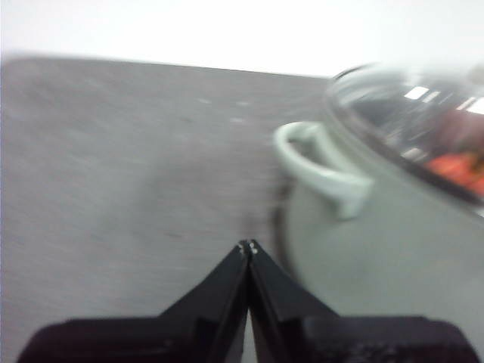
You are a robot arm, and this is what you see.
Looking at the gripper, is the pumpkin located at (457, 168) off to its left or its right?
right
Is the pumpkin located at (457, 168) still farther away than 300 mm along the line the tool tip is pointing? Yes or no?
no
